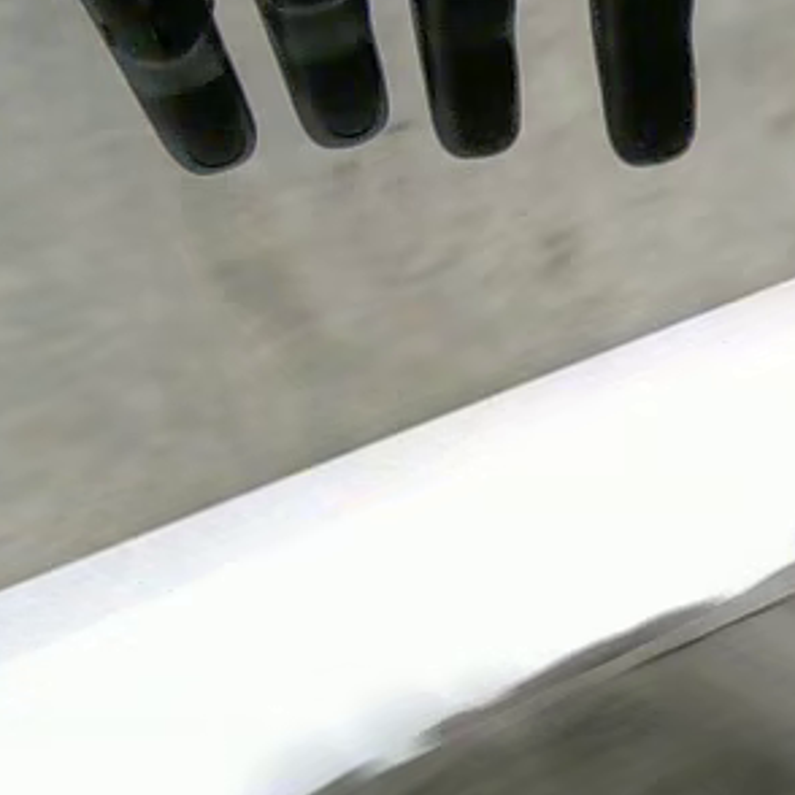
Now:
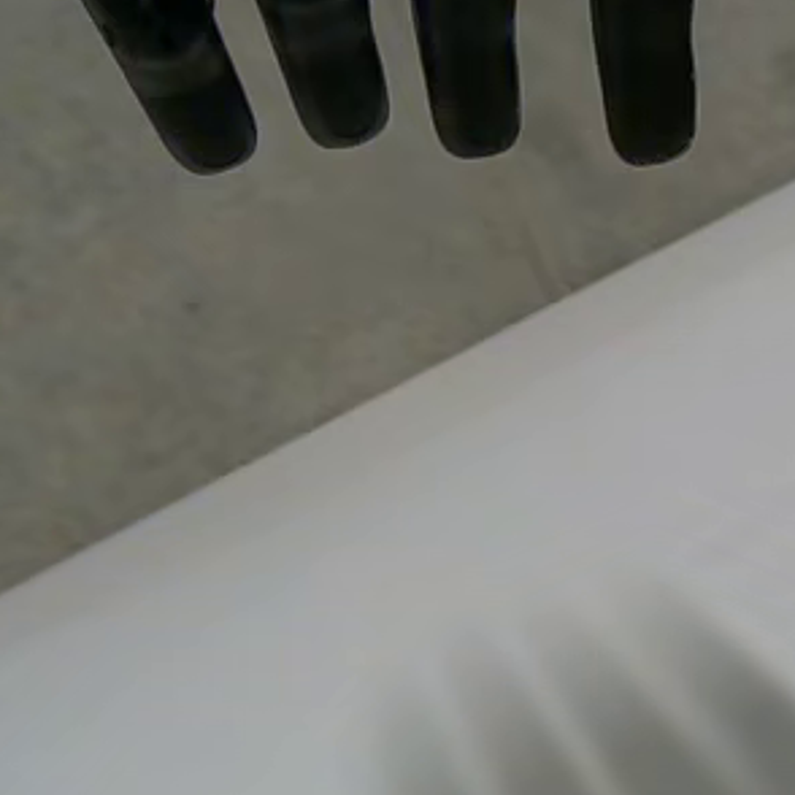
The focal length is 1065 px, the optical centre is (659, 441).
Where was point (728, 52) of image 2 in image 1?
[490, 226]
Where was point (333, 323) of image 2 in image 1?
out of view
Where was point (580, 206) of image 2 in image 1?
[299, 378]
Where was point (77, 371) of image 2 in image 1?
out of view
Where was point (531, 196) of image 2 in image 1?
[239, 360]
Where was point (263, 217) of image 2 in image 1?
out of view
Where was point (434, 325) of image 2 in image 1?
[94, 505]
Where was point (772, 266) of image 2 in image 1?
[504, 464]
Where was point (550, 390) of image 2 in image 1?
[200, 600]
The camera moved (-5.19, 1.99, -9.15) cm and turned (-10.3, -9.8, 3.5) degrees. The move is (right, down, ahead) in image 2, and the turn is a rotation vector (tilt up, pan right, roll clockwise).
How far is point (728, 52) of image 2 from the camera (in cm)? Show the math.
Same point in image 1: (490, 226)
Lens distortion: small
Without the rotation = (490, 226) rotated by (10.3, 9.8, -3.5) degrees = (651, 27)
Shift in x = 651 - 728 = -77 px
Pixels from centre = 651 - 659 = -8 px
Depth = (focal length · move right - pixels from centre · move ahead) / shift = (1065 · (-5.19) - (-8) · (-9.15)) / (-77) = (-5527.35 - 73.2) / (-77) = -5600.55 / (-77) = 72.7 cm
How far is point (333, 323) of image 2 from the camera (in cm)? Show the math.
Same point in image 1: out of view, so can't triangulate
Depth by eye ≈ 65.5 cm
